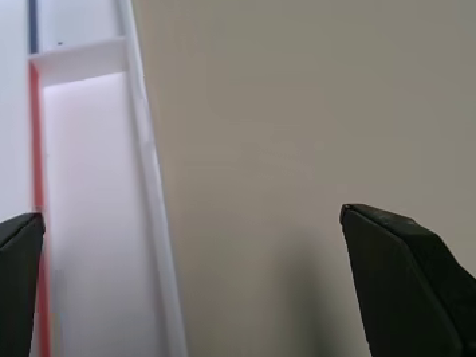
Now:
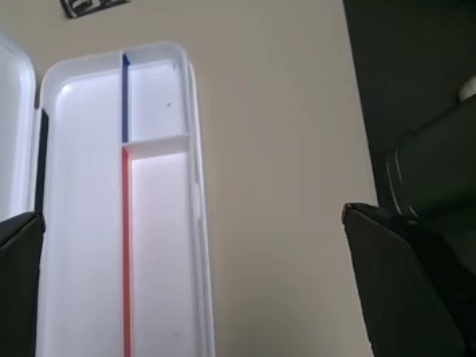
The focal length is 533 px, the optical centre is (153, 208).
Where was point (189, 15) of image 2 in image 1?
out of view
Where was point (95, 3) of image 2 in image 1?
out of view
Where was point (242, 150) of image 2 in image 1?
out of view
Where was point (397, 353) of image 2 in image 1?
on the gripper
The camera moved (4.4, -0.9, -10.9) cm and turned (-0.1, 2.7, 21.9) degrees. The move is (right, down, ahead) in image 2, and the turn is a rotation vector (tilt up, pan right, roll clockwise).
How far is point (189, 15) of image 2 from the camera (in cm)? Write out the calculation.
In image 1: out of view, so can't triangulate
Depth ≈ 31.5 cm
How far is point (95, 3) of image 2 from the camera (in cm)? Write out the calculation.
In image 1: out of view, so can't triangulate
Depth ≈ 32.9 cm
